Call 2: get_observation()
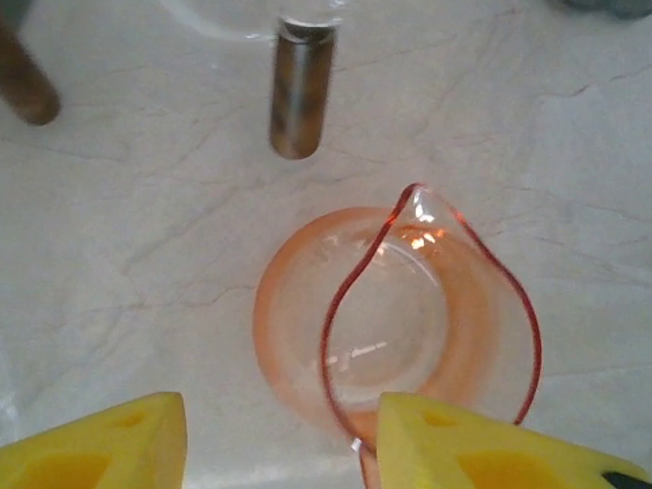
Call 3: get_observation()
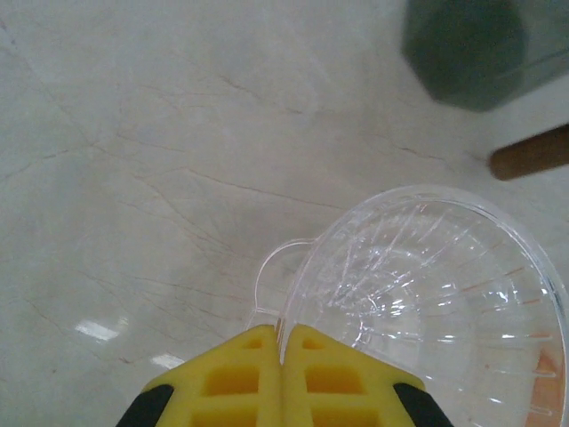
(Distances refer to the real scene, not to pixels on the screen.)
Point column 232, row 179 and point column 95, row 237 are 76 mm apart.
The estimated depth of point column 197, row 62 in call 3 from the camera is 188 mm.
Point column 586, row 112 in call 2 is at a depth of 284 mm.
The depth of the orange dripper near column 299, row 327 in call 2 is 251 mm.
